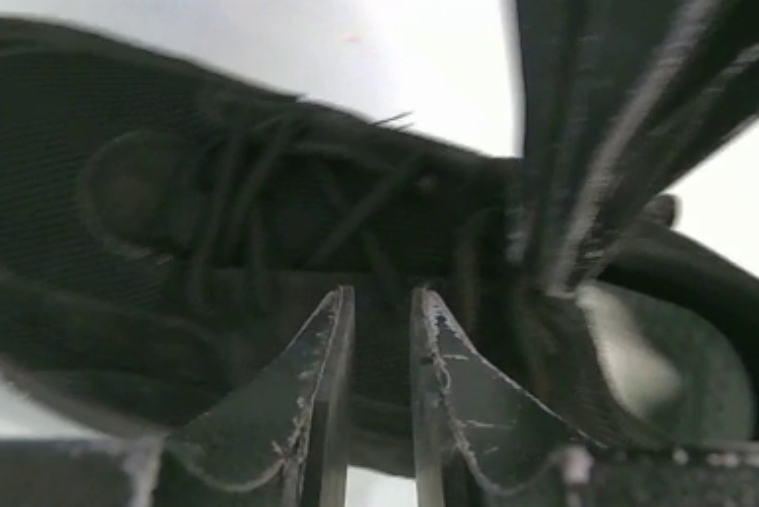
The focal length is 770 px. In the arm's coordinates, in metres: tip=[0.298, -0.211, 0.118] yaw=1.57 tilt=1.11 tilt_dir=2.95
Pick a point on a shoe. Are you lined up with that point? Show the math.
Shoe: at (117, 216)
Where the gripper would land if it went straight down: (259, 337)
Error right in the image ~ -0.048 m
Error up in the image ~ 0.023 m
Image right, in the arm's axes = (cos(yaw), sin(yaw)) = (cos(1.57), sin(1.57)) = (0.001, 1.000)
Image up, in the arm's axes = (-sin(yaw), cos(yaw)) = (-1.000, 0.001)
Move = error right * image right + error up * image up = -0.048 * (0.001, 1.000) + 0.023 * (-1.000, 0.001) = (-0.023, -0.048) m
New position = tip + move = (0.298, -0.211) + (-0.023, -0.048) = (0.275, -0.259) m
Distance to move = sqrt((-0.023)**2 + (-0.048)**2) = 0.053 m
Lined up (within 0.02 m)? 0.053 >= 0.02, so no
